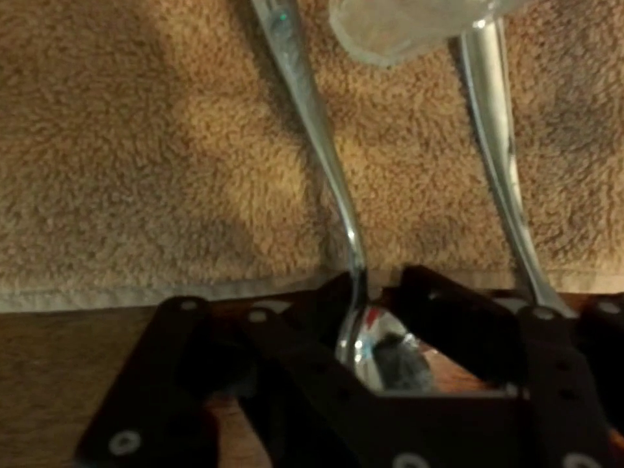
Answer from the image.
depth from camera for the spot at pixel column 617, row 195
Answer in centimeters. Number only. 16
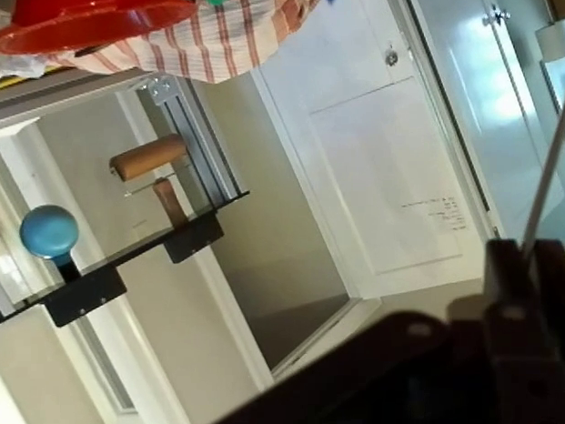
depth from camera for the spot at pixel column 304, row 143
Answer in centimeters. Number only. 359
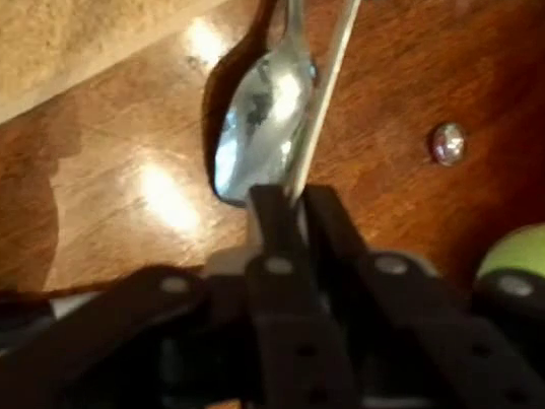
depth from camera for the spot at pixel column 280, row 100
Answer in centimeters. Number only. 27
